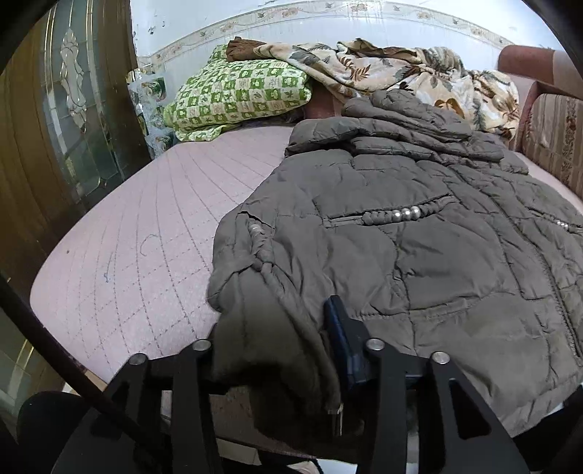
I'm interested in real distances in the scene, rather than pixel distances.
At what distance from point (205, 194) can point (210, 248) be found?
0.449 feet

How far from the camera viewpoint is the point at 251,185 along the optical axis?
0.306 metres

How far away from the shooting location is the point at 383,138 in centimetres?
28.5

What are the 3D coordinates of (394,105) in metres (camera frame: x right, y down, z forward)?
(0.193, -0.256, 0.328)

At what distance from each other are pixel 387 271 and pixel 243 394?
0.115 m

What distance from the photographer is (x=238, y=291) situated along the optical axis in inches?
4.29

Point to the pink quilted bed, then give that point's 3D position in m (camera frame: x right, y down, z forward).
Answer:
(146, 226), at (-0.194, -0.023, 0.257)

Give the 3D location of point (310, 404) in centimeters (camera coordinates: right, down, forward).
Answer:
(0.8, 6.7, 7.7)

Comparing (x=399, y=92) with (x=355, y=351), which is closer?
(x=355, y=351)

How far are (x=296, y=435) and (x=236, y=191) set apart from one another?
0.282 metres

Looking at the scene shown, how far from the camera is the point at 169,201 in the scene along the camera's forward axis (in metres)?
0.309

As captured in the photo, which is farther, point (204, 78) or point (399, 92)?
point (204, 78)

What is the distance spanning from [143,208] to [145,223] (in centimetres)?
7.2

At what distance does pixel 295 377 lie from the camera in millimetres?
81

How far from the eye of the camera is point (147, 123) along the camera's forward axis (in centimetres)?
76.5

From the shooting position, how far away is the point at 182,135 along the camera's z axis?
0.666 metres

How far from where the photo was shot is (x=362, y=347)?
7.5cm

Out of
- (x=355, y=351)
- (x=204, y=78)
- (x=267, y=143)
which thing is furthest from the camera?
(x=204, y=78)

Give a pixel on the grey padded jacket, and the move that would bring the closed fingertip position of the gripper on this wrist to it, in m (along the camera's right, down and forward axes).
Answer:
[419,233], offset (0.093, -0.042, 0.013)
